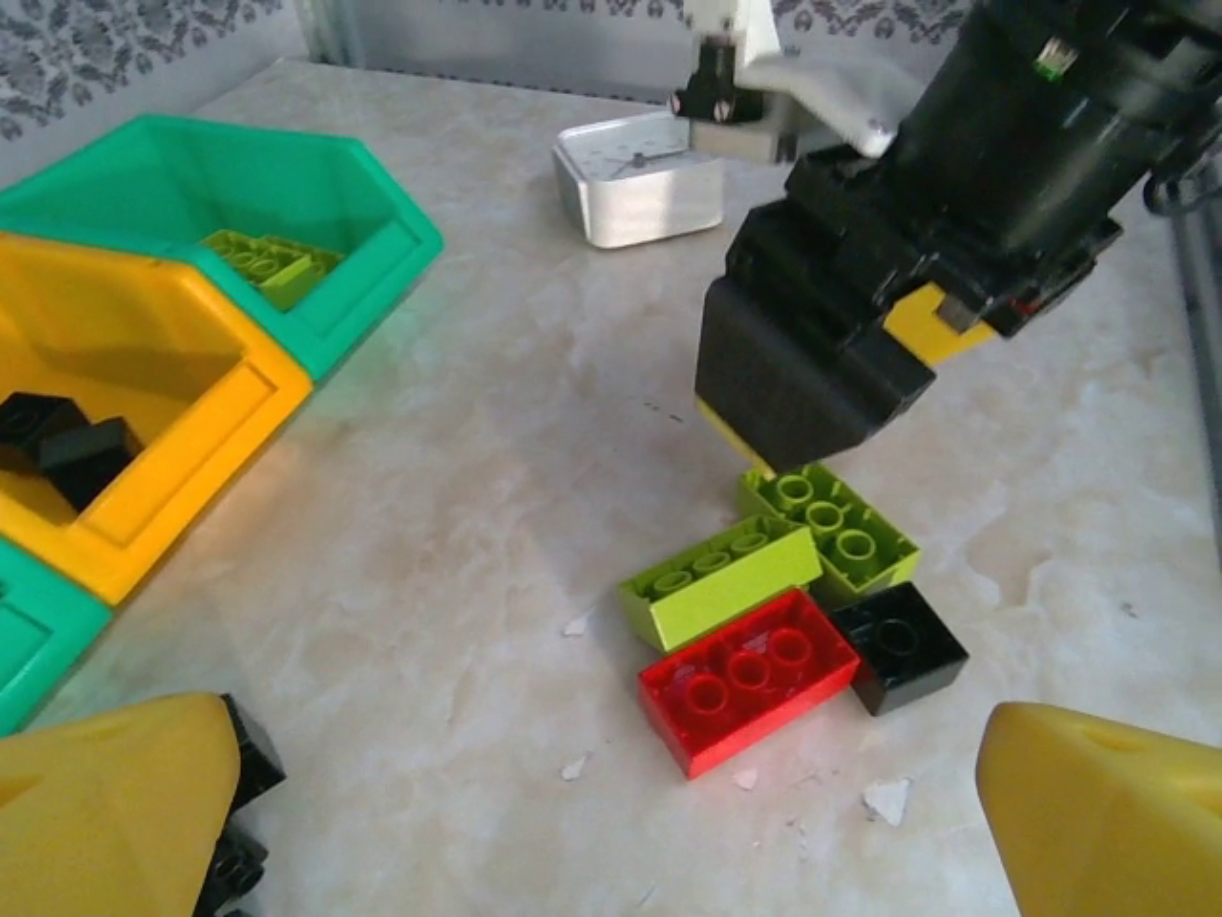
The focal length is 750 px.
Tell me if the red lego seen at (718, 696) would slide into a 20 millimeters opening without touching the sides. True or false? False
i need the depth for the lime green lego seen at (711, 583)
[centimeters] 24.6 centimeters.
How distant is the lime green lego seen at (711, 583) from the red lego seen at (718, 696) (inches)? I'd say 1.4 inches.
